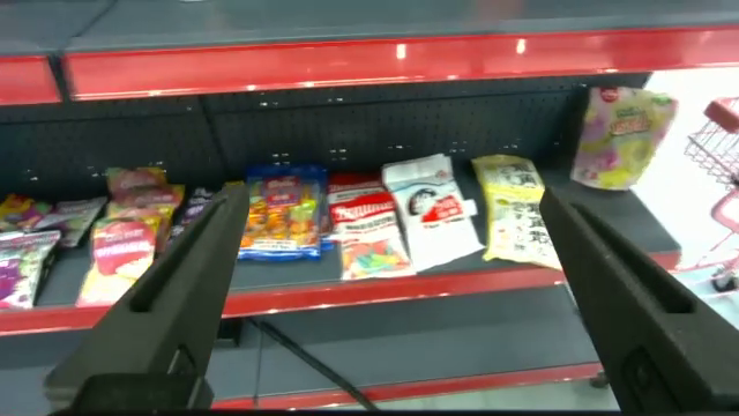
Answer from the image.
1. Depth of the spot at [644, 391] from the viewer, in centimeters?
7.9 centimeters
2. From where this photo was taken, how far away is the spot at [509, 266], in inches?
26.2 inches
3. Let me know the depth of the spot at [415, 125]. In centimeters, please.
77.9 centimeters
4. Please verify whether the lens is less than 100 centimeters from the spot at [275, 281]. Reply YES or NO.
YES
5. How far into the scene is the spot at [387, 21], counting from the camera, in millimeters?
374 millimeters
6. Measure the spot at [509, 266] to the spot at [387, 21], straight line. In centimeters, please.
46.8 centimeters
